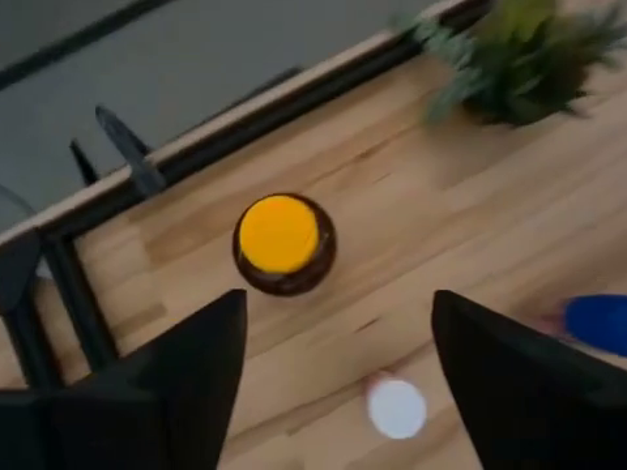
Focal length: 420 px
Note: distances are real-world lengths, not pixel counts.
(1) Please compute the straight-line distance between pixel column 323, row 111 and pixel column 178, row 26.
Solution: 119.4 cm
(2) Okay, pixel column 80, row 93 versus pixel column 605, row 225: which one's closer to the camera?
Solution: pixel column 605, row 225
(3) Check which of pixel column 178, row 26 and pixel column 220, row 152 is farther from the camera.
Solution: pixel column 178, row 26
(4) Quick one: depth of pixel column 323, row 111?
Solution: 40.9 cm
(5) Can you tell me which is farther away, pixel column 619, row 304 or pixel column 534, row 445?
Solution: pixel column 619, row 304
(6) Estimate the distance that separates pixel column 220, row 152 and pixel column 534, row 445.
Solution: 36.6 cm
